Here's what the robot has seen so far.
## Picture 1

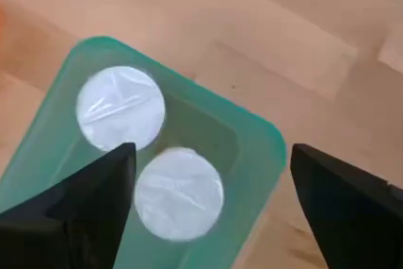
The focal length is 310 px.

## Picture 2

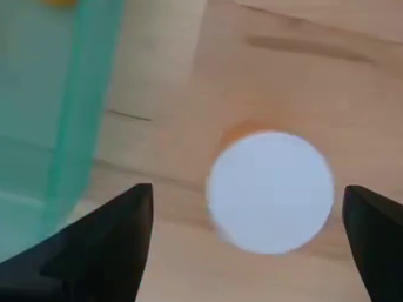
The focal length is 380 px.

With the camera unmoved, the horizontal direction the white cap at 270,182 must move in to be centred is left.
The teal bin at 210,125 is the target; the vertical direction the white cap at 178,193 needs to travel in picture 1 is up.
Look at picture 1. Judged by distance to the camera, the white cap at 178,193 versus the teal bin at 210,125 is closer.
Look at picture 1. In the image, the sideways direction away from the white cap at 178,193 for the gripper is right.
